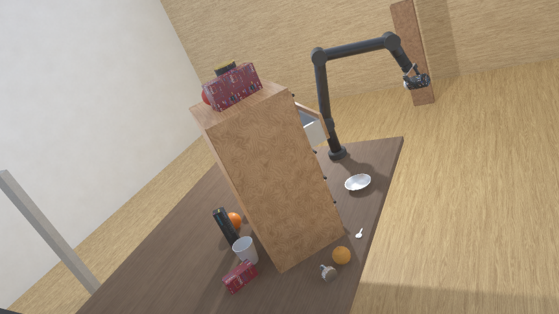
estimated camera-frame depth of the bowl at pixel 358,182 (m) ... 1.64
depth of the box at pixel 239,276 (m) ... 1.34
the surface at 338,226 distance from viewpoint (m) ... 1.37
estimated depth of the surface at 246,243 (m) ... 1.47
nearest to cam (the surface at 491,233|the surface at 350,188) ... surface at 350,188
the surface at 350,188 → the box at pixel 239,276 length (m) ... 0.59
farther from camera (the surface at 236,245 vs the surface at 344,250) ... surface at 236,245
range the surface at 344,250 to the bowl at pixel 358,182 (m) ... 0.45
